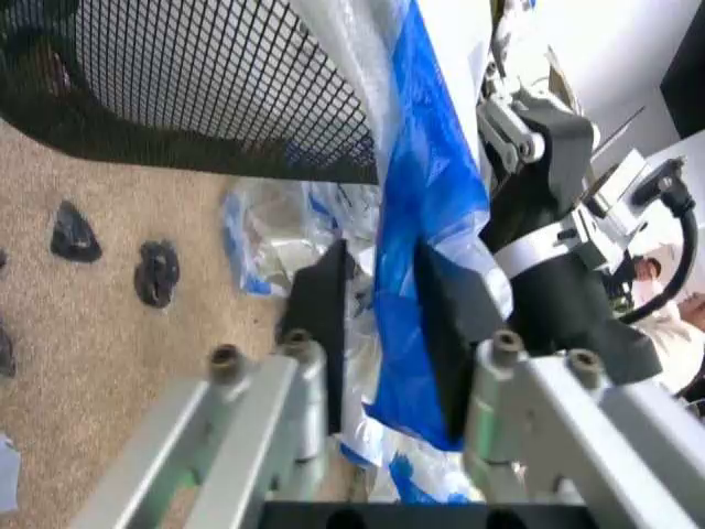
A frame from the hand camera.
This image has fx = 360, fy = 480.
1. Estimate the camera's range to the surface at (578, 250).
About 0.202 m
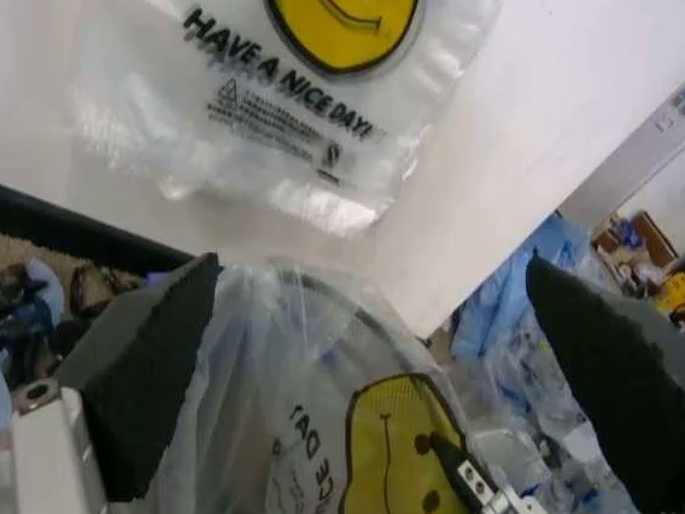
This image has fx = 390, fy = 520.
2. Estimate the camera's range to the surface at (628, 421).
About 0.090 m
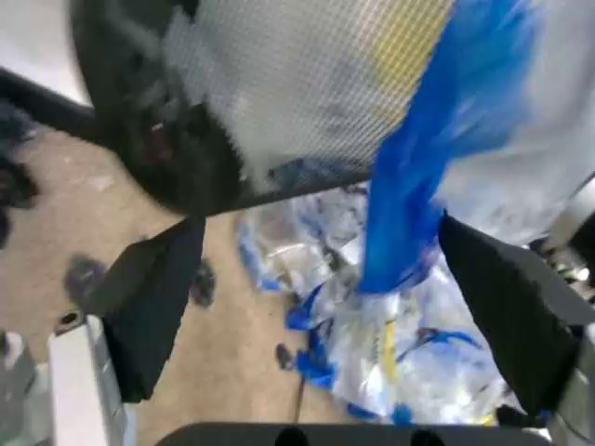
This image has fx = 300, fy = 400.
3. Estimate the camera's range to the surface at (375, 308).
About 0.837 m
